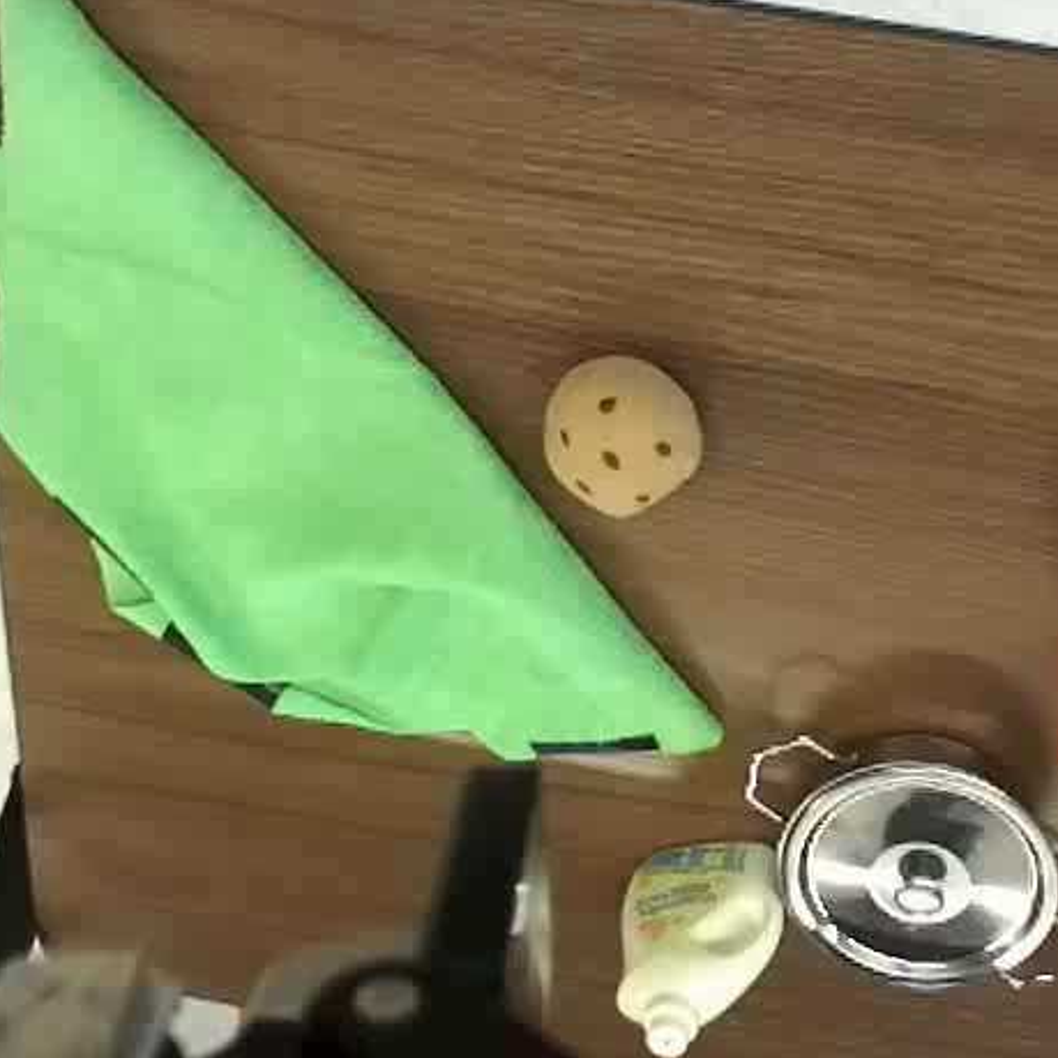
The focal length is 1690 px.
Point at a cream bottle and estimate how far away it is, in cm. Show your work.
Position in the image: (706, 934)
Opposite edges: (696, 1039), (707, 844)
Apparent span = √((707 - 696)² + (1039 - 844)²) = 195 px
Real span ≈ 7.5 cm
Distance = focal length · real span / apparent span = 1690 · 7.5 / 195 = 65.0 cm
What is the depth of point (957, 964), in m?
0.66
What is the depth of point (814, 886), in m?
0.65
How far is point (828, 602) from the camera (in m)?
0.60
